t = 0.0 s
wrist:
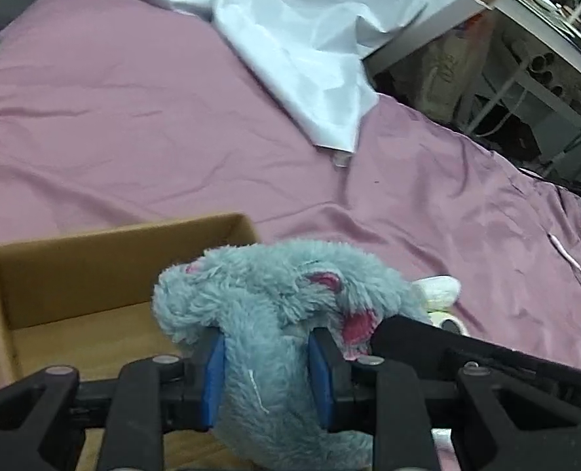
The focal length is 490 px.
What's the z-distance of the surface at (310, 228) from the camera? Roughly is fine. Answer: From the viewpoint of this photo, the surface at (310, 228) is 0.45 m away.
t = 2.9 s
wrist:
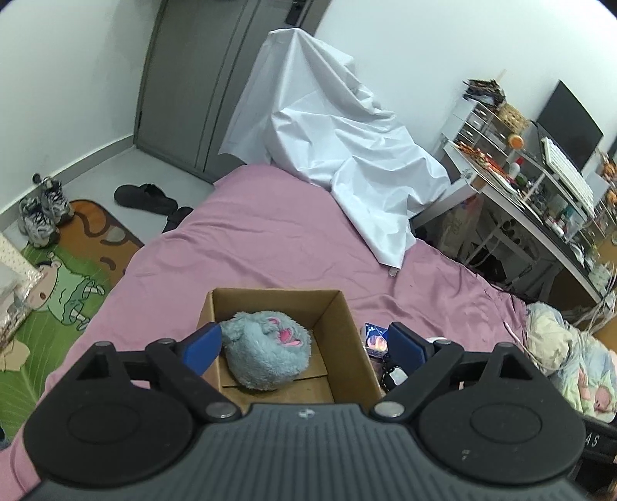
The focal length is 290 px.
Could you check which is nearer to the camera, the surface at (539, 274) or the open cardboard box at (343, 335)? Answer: For the surface at (539, 274) versus the open cardboard box at (343, 335), closer to the camera is the open cardboard box at (343, 335).
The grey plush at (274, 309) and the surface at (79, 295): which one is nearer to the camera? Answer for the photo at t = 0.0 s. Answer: Of the grey plush at (274, 309) and the surface at (79, 295), the camera is closer to the grey plush at (274, 309).
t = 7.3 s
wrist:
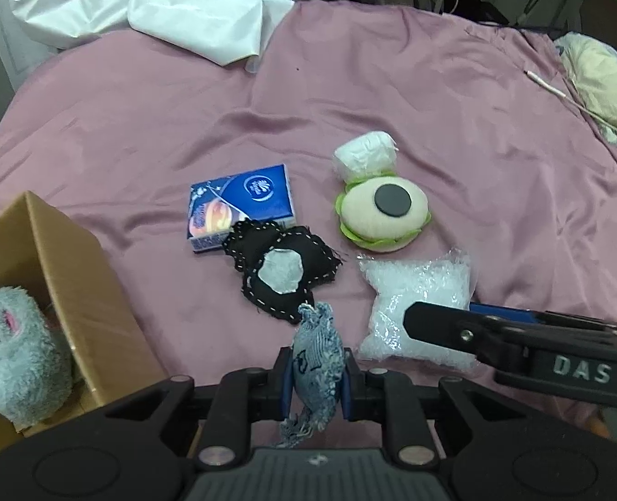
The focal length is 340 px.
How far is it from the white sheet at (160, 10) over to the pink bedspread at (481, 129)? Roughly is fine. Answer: Measured point to point, the white sheet at (160, 10) and the pink bedspread at (481, 129) are 0.44 m apart.
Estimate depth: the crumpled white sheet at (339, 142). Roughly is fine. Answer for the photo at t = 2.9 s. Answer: The crumpled white sheet at (339, 142) is at a depth of 0.76 m.
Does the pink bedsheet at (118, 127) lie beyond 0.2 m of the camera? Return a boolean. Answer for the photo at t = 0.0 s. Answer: True
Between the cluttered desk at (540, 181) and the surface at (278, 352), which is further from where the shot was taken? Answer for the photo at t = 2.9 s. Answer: Measured from the camera, the farther of the surface at (278, 352) and the cluttered desk at (540, 181) is the cluttered desk at (540, 181).
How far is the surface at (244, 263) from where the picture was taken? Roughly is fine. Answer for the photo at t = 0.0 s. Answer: The estimated depth of the surface at (244, 263) from the camera is 0.16 m.
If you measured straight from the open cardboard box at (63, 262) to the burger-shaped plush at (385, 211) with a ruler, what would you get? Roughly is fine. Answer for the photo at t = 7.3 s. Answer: The segment joining the open cardboard box at (63, 262) and the burger-shaped plush at (385, 211) has a length of 0.18 m.
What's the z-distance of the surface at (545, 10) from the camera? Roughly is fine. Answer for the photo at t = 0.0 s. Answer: The z-distance from the camera to the surface at (545, 10) is 0.66 m.
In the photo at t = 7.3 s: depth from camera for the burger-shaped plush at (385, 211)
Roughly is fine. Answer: The depth of the burger-shaped plush at (385, 211) is 0.21 m.
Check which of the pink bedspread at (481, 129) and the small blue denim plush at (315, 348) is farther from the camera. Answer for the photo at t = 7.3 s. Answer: Measured from the camera, the farther of the pink bedspread at (481, 129) and the small blue denim plush at (315, 348) is the pink bedspread.
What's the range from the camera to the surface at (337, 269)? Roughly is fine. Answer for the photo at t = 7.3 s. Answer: Measured from the camera, the surface at (337, 269) is 0.22 m away.
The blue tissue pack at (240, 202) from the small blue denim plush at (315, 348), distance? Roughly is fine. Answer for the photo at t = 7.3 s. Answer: The 3D distance between the blue tissue pack at (240, 202) and the small blue denim plush at (315, 348) comes to 0.13 m.
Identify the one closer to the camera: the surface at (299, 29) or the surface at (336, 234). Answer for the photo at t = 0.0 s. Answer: For the surface at (299, 29) versus the surface at (336, 234), closer to the camera is the surface at (336, 234).
